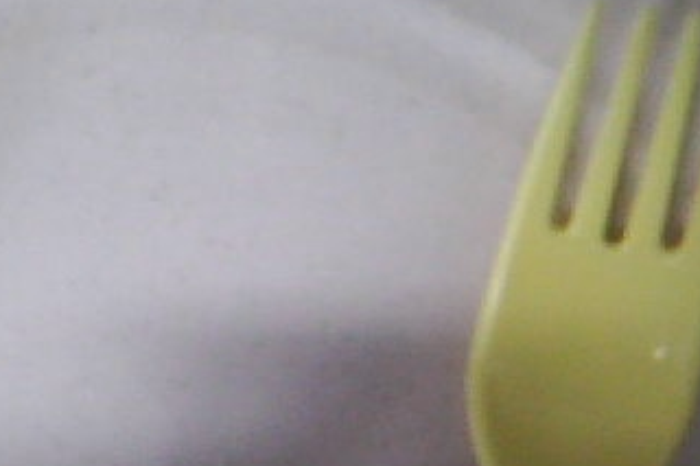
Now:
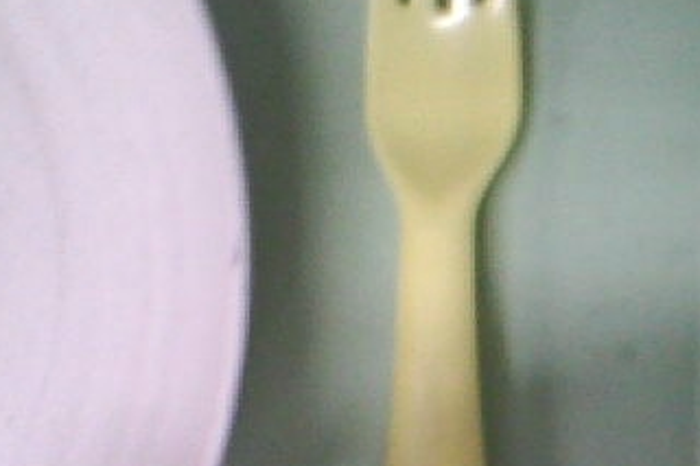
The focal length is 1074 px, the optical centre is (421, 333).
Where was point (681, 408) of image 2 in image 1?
out of view
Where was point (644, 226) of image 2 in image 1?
out of view
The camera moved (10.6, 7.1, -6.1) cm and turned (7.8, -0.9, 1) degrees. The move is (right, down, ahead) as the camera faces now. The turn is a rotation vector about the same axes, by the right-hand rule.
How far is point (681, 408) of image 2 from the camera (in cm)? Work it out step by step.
Match in image 1: out of view, so can't triangulate
Depth ~ 17.7 cm
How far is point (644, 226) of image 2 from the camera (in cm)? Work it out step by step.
Match in image 1: out of view, so can't triangulate
Depth ~ 17.6 cm
